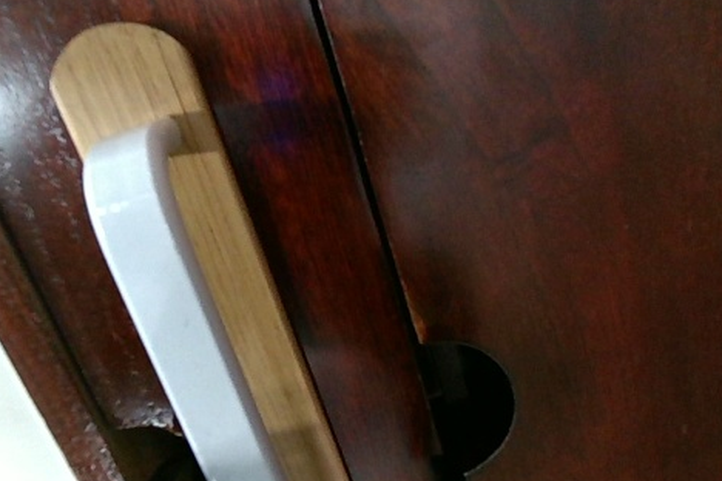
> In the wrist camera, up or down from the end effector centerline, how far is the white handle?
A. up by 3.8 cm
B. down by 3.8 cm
A
